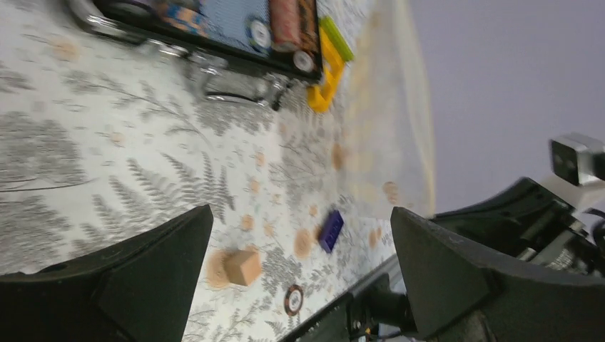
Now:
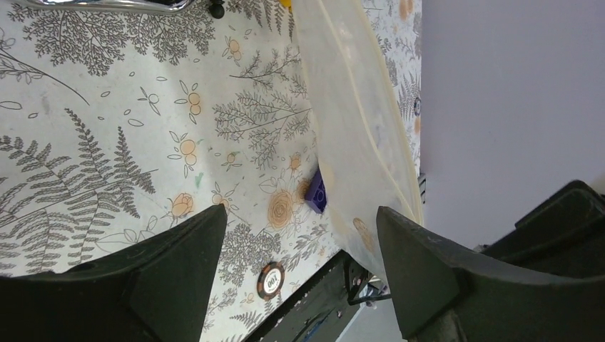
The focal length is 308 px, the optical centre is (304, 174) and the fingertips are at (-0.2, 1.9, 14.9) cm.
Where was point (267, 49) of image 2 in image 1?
[300, 131]
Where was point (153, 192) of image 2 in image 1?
[233, 209]
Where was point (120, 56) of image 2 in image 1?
[229, 127]
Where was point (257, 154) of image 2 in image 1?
[290, 199]
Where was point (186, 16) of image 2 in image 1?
[260, 109]
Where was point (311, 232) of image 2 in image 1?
[322, 269]
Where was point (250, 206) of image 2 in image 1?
[283, 236]
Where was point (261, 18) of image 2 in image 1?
[297, 113]
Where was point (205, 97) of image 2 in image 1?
[265, 156]
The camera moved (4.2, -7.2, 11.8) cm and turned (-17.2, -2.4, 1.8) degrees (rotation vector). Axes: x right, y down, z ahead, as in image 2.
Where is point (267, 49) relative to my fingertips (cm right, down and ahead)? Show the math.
In image 1: (300, 131)
Lens distortion: small
With the camera's turn undone = (300, 131) rotated by (17.2, 2.4, -1.8) degrees = (310, 29)
Disparity in x = 310 - 267 = 43 px
Pixels from centre = 310 - 304 = 6 px
Depth = (focal length * move right - pixels from centre * move ahead) / disparity = (308 * 4.2 - 6 * 11.8) / 43 = (1293.6 - 70.8) / 43 = 1222.8 / 43 = 28.4 cm
Right of the camera = (x - centre x) * depth / focal length = (267 - 304) * 28.4 / 308 = -3.4 cm
Down from the camera = (y - centre y) * depth / focal length = (49 - 174) * 28.4 / 308 = -11.5 cm
Offset = (right, down, depth) - fingertips = (-3.4, -11.5, 28.4) - (-0.2, 1.9, 14.9) = (-3.2, -13.4, 13.5) cm
Would closing now pinch that exact spot? no
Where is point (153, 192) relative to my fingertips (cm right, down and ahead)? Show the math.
In image 1: (233, 209)
Lens distortion: small
With the camera's turn undone = (233, 209) rotated by (17.2, 2.4, -1.8) degrees = (246, 118)
Disparity in x = 246 - 153 = 93 px
Pixels from centre = 246 - 304 = -58 px
Depth = (focal length * move right - pixels from centre * move ahead) / disparity = (308 * 4.2 - (-58) * 11.8) / 93 = (1293.6 - (-684.4)) / 93 = 1978 / 93 = 21.3 cm
Right of the camera = (x - centre x) * depth / focal length = (153 - 304) * 21.3 / 308 = -10.4 cm
Down from the camera = (y - centre y) * depth / focal length = (192 - 174) * 21.3 / 308 = 1.2 cm
Offset = (right, down, depth) - fingertips = (-10.4, 1.2, 21.3) - (-0.2, 1.9, 14.9) = (-10.2, -0.7, 6.4) cm
Would closing now pinch that exact spot? no
